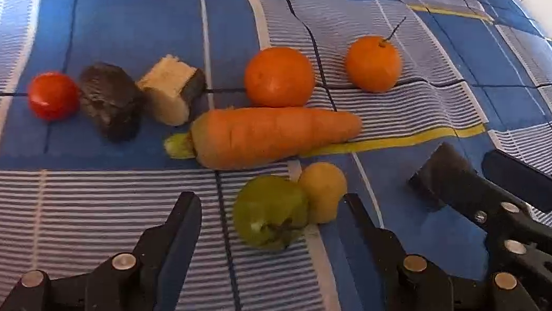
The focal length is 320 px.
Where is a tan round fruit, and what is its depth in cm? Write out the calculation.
Location: (324, 183)
Edges: (316, 162), (332, 219)
Size in the image = √((332 - 316)² + (219 - 162)²) = 59 px
Actual size ≈ 2.8 cm
Depth = focal length × actual size / size in the image = 320 × 2.8 / 59 = 15.2 cm
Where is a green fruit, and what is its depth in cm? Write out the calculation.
Location: (272, 207)
Edges: (233, 209), (307, 216)
Size in the image = √((307 - 233)² + (216 - 209)²) = 74 px
Actual size ≈ 3.0 cm
Depth = focal length × actual size / size in the image = 320 × 3.0 / 74 = 13.0 cm
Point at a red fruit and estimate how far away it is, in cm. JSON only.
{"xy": [53, 93], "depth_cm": 14.1}
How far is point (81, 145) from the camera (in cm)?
14.8
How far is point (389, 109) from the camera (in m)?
0.209
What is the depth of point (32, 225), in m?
0.116
